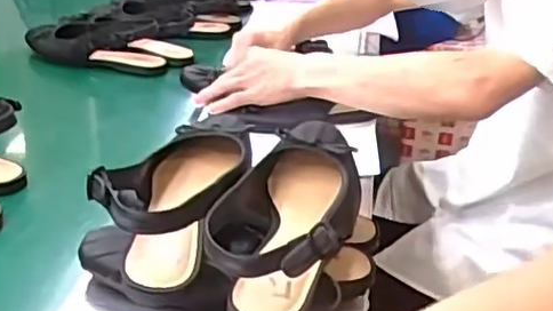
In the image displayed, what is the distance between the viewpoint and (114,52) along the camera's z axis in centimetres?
116.5

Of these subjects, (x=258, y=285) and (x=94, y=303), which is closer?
(x=258, y=285)

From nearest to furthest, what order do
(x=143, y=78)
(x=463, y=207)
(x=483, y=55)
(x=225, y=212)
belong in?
1. (x=225, y=212)
2. (x=483, y=55)
3. (x=463, y=207)
4. (x=143, y=78)

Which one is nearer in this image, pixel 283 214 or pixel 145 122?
pixel 283 214

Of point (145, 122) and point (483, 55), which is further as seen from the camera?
point (145, 122)

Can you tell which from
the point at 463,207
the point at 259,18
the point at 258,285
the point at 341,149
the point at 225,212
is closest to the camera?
the point at 258,285

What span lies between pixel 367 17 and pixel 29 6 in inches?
78.36

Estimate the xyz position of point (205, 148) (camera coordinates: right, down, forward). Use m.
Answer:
(-0.070, -0.007, 0.668)

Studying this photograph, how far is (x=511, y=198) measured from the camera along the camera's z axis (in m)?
0.916

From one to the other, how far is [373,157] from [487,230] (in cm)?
19.4

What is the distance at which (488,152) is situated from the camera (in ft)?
3.127

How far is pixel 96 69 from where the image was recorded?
1159 millimetres

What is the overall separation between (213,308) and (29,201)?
0.994 feet

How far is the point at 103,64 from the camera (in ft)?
3.787

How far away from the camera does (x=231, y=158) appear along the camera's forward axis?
674mm

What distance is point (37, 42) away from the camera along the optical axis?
119.8 centimetres

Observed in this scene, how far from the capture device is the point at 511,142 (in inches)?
35.27

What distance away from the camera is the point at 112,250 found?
0.567m

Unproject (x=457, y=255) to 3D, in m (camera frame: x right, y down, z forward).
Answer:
(0.248, 0.137, 0.949)

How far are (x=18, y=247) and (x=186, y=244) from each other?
0.798 feet

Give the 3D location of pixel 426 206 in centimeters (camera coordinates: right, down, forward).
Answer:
(23.4, 7.9, 107.4)

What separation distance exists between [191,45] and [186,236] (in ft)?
2.683

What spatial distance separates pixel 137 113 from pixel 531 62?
716 millimetres
